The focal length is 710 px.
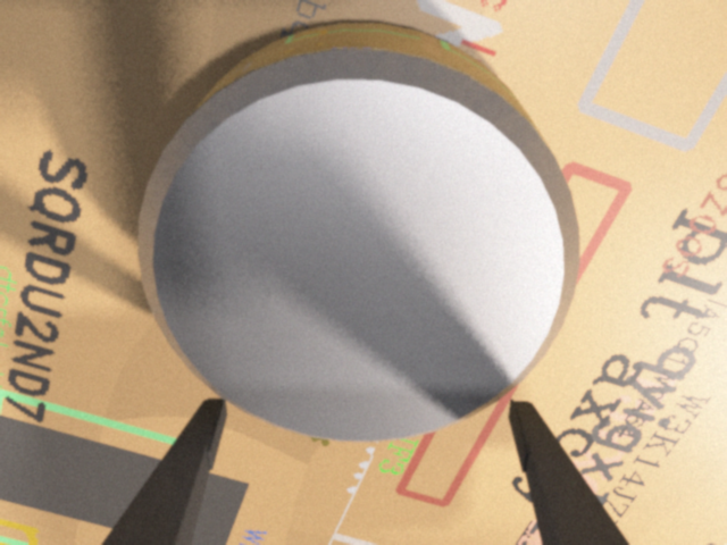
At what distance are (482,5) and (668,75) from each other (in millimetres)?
42

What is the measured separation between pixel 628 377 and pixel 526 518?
0.056 meters

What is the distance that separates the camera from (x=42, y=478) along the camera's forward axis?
0.682 feet

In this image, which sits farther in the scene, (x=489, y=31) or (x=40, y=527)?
(x=40, y=527)

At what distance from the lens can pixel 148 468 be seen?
8.07 inches

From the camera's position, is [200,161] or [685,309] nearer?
[200,161]

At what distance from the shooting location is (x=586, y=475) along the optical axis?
0.663 ft

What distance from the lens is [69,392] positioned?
0.631ft

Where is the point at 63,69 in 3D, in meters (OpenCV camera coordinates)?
(-0.064, -0.043, 0.151)

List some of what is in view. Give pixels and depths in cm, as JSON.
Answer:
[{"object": "can", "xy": [359, 236], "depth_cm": 12.9}]

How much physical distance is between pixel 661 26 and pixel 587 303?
0.066m

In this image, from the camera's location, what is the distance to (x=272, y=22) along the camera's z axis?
0.477ft

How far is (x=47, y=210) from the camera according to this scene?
0.167 meters

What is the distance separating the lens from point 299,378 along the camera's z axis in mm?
145

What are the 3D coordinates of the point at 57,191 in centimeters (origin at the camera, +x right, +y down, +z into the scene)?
(-7.1, -1.9, 16.4)

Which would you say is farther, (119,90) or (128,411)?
(128,411)

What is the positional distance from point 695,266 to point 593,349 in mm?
32

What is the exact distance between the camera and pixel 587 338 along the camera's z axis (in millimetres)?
180
